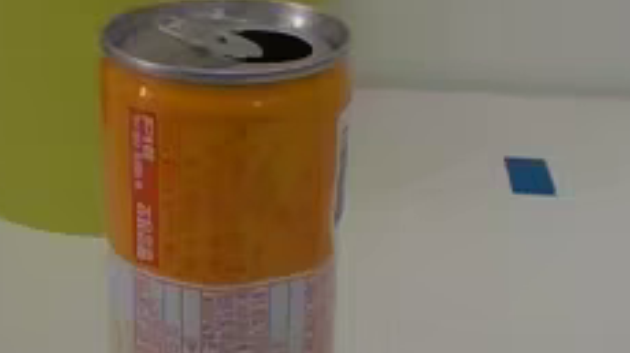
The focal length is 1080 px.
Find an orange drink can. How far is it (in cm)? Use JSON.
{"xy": [225, 160], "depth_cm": 20.4}
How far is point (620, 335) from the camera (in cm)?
36.2
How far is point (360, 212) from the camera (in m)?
0.443
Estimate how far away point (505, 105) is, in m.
0.559
